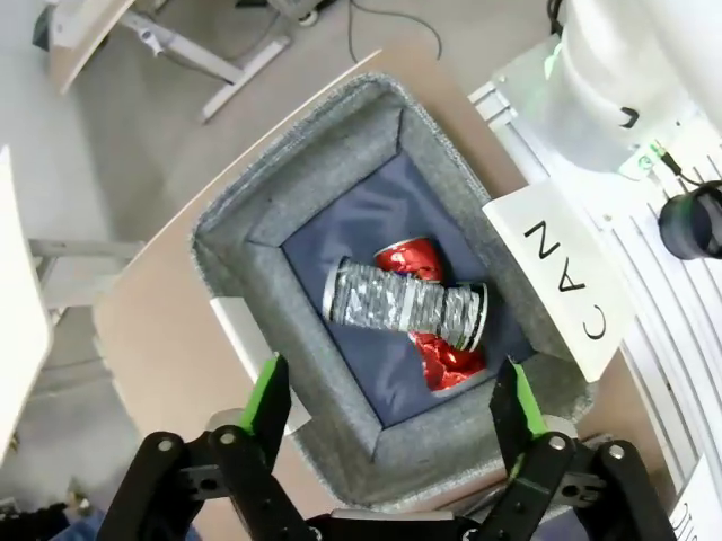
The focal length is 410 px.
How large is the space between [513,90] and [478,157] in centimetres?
18.4

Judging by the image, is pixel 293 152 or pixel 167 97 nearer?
pixel 293 152

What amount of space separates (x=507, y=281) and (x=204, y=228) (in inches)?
10.16

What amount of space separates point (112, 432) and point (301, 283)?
1.727 m

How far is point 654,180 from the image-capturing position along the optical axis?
39.6 cm

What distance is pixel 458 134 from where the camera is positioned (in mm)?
355

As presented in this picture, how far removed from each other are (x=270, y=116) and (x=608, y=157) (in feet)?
4.280

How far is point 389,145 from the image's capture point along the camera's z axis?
0.356m

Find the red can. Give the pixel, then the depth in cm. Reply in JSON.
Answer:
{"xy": [434, 355], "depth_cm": 30.8}

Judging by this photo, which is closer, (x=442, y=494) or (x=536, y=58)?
(x=442, y=494)

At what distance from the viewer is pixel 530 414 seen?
111 mm

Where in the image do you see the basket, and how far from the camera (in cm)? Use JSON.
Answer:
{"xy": [283, 192], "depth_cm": 36.8}

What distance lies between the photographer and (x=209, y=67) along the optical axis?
1.250m

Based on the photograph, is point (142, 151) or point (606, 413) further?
point (142, 151)

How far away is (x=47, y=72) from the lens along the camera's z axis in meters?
1.799

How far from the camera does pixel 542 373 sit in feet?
1.000

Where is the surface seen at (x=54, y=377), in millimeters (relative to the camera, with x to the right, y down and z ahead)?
(-1380, 454, 1442)

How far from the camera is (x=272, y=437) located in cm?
12.0

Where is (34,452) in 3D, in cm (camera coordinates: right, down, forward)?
(-152.1, 82.1, 133.8)
